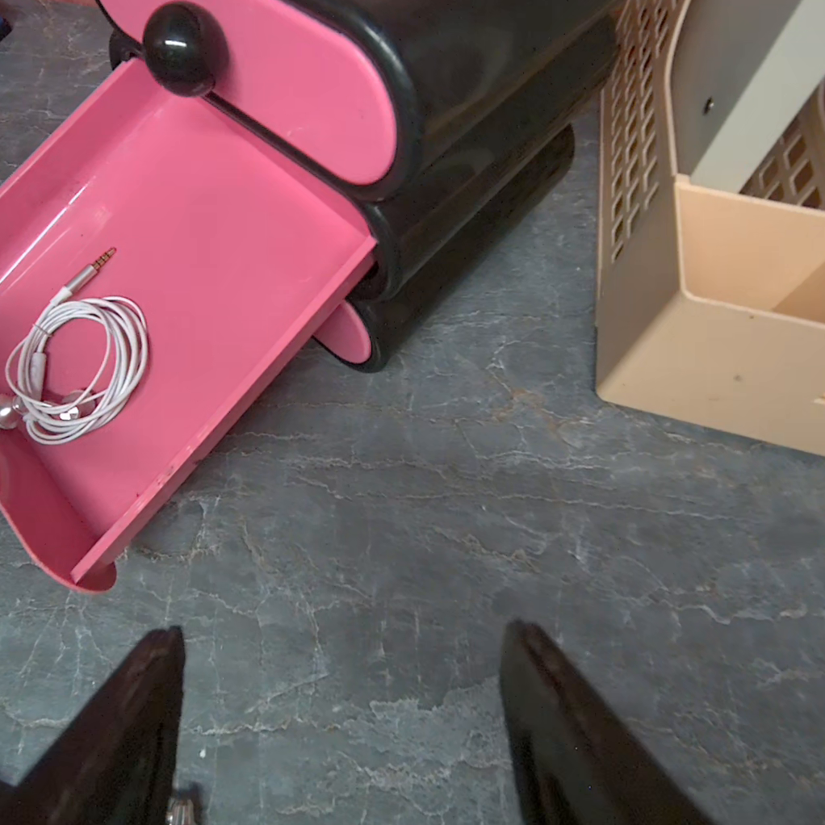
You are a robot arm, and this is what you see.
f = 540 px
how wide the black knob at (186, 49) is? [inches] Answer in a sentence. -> It measures about 1.1 in.
